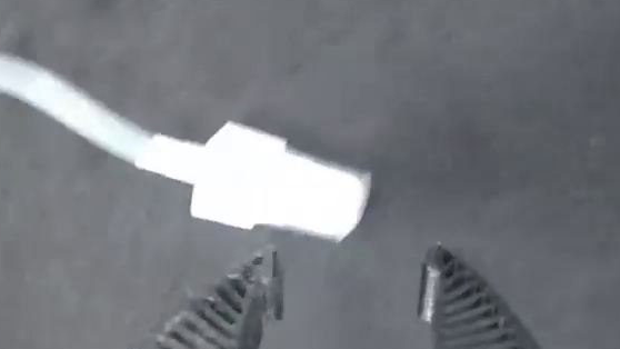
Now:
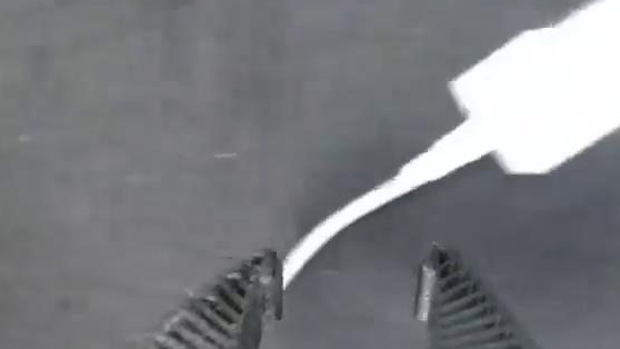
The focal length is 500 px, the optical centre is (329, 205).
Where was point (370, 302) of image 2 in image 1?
hidden
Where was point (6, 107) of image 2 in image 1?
out of view
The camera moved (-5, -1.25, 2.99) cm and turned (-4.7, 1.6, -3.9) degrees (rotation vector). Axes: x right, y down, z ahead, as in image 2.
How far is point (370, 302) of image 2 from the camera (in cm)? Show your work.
Same point in image 1: hidden, so can't triangulate
Estimated depth ≈ 13.5 cm
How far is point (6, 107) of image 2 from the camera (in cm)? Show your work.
Same point in image 1: out of view, so can't triangulate
Estimated depth ≈ 11.8 cm
